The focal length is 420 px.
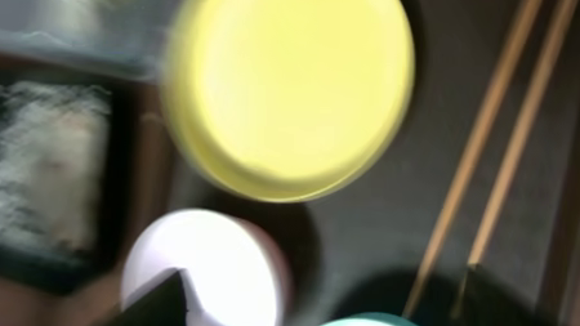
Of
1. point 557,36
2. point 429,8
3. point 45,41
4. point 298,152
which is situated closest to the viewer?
point 557,36

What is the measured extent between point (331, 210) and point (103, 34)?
0.234m

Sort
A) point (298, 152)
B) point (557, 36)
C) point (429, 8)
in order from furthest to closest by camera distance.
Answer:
point (298, 152)
point (429, 8)
point (557, 36)

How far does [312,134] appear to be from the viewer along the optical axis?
0.295 metres

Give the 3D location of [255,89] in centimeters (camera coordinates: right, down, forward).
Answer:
(-2.5, -5.5, 31.2)

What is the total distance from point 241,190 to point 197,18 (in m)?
0.133

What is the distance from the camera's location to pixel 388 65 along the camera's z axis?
26.9 centimetres

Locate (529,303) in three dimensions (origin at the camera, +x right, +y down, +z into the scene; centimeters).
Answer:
(14.2, 8.4, 24.2)

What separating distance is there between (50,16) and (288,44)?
232mm

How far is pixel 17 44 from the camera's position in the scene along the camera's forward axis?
16.23 inches

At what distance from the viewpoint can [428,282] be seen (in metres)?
0.264

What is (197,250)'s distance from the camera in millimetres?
318

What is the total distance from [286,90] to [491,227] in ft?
0.539

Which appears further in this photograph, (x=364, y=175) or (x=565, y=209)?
(x=364, y=175)

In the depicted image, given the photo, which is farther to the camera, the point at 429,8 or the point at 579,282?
the point at 429,8

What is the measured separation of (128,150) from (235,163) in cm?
10.5

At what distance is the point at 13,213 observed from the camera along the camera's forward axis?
0.416 metres

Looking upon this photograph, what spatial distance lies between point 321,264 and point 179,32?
0.201 m

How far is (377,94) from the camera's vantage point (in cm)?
27.5

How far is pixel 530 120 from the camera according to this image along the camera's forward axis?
23.9 centimetres

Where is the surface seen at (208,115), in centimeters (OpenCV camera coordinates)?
(-6.3, -3.7, 32.7)

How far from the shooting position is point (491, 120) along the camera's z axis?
248 millimetres

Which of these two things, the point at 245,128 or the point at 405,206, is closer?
the point at 405,206
